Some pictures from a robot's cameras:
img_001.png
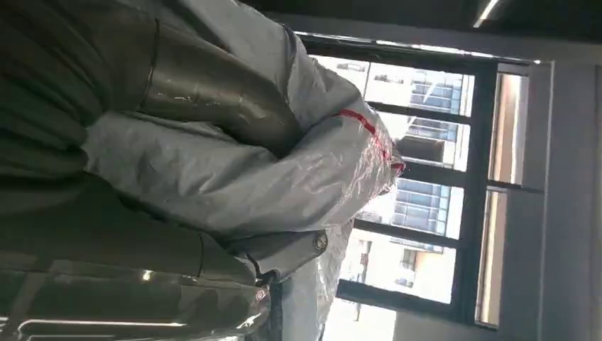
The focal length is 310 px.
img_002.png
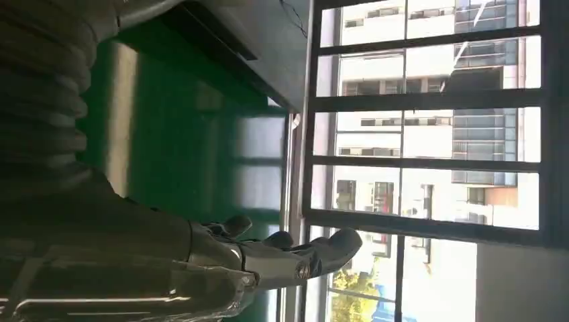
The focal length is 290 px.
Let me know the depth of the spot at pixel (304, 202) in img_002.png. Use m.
Depth: 2.91m.
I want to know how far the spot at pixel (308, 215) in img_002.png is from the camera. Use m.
Depth: 2.91m.
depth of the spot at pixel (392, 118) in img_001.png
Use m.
2.74m.
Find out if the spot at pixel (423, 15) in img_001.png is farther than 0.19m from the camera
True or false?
true
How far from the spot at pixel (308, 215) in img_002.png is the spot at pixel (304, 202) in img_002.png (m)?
Around 0.14m.
